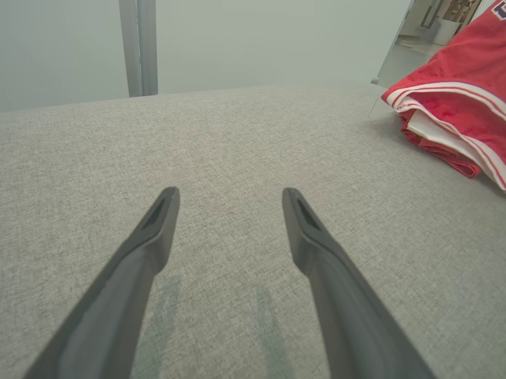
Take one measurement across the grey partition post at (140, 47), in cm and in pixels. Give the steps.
True size ≈ 7.2 cm
Edge pixels: (123, 48), (156, 47)
Size in pixels = √((156 − 123)² + (48 − 47)²) = 33 px
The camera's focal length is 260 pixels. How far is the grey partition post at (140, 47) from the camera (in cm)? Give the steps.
Distance from the camera = focal length × true size / size in pixels = 260 × 7.2 / 33 = 56.7 cm
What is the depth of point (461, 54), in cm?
28.0
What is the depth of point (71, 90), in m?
0.540
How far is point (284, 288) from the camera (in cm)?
13.9
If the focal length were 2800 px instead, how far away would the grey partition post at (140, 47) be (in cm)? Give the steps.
Distance from the camera = focal length × true size / size in pixels = 2800 × 7.2 / 33 = 610.9 cm
